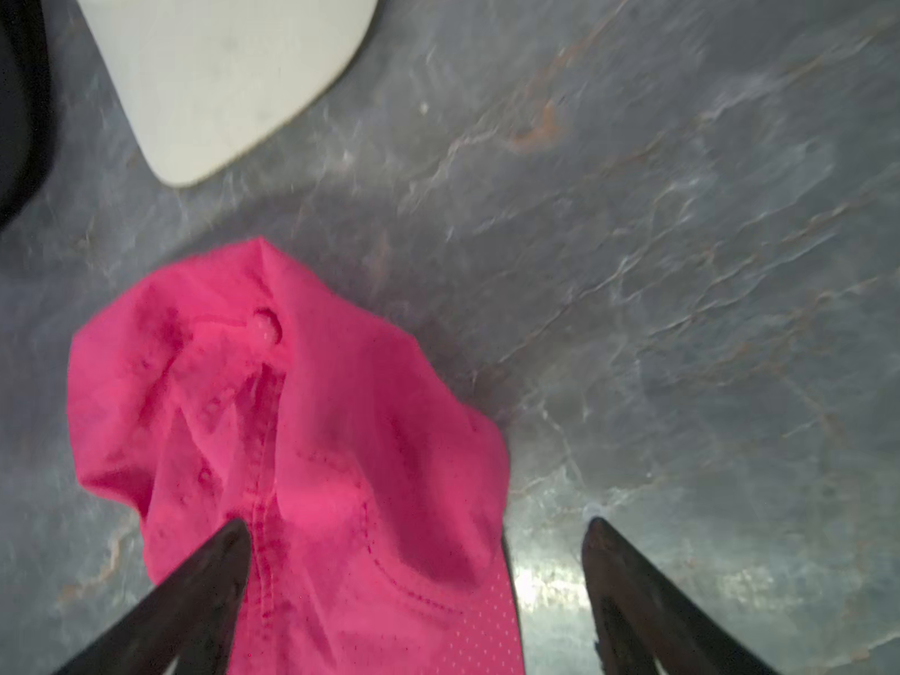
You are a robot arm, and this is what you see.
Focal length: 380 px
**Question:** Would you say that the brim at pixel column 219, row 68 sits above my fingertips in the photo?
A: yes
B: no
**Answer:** A: yes

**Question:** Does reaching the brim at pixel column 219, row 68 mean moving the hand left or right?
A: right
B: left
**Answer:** B: left

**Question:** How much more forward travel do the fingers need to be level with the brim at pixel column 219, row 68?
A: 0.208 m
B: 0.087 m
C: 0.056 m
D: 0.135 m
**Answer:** D: 0.135 m

